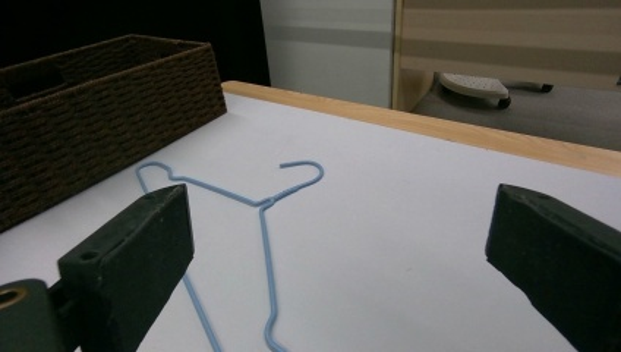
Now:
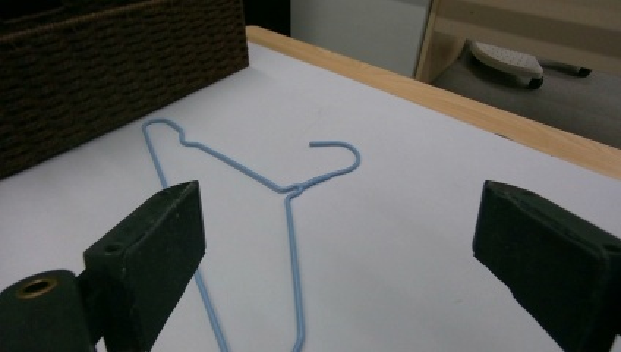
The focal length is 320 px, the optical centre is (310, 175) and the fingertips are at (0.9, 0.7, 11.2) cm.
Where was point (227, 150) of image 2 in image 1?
[209, 179]
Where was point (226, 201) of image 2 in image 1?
[208, 219]
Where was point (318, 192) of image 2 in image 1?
[288, 202]
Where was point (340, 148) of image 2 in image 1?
[306, 166]
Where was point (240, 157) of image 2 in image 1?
[221, 183]
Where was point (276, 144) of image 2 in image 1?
[251, 169]
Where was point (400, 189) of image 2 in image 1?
[359, 192]
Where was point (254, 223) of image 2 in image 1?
[232, 233]
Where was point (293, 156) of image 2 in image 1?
[266, 176]
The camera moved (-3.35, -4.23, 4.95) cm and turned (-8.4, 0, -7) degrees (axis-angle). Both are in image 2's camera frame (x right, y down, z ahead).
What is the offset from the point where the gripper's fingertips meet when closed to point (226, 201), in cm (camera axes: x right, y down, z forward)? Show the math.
In image 1: (208, 219)
Lens distortion: small
Without the rotation = (208, 219) rotated by (8.4, 0, 7) degrees = (207, 159)
Disparity in y = 159 − 201 = -42 px
Pixels from centre = 159 − 175 = -16 px
Depth = (focal length × move down − pixels from centre × move ahead) ÷ disparity = (320 × (-4.23) − (-16) × 4.95) ÷ (-42) = (-1353.6 − (-79.2)) ÷ (-42) = -1274.4 ÷ (-42) = 30.3 cm
Right of the camera = (x − centre x) × depth ÷ focal length = (226 − 310) × 30.3 ÷ 320 = -8.0 cm
Down from the camera = (y − centre y) × depth ÷ focal length = (201 − 175) × 30.3 ÷ 320 = 2.5 cm
From the fingertips = (right, down, depth) − fingertips = (-8.0, 2.5, 30.3) − (0.9, 0.7, 11.2) = (-8.9, 1.8, 19.1) cm
Would the fingertips close on that exact spot? no
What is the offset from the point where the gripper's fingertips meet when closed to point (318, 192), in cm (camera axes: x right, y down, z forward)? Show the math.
In image 1: (288, 202)
Lens distortion: small
Without the rotation = (288, 202) rotated by (8.4, 0, 7) degrees = (288, 152)
Disparity in y = 152 − 192 = -40 px
Pixels from centre = 152 − 175 = -23 px
Depth = (focal length × move down − pixels from centre × move ahead) ÷ disparity = (320 × (-4.23) − (-23) × 4.95) ÷ (-40) = (-1353.6 − (-113.85)) ÷ (-40) = -1239.75 ÷ (-40) = 31.0 cm
Right of the camera = (x − centre x) × depth ÷ focal length = (318 − 310) × 31.0 ÷ 320 = 0.8 cm
Down from the camera = (y − centre y) × depth ÷ focal length = (192 − 175) × 31.0 ÷ 320 = 1.6 cm
From the fingertips = (right, down, depth) − fingertips = (0.8, 1.6, 31.0) − (0.9, 0.7, 11.2) = (-0.1, 0.9, 19.8) cm
Would the fingertips close on that exact spot? no
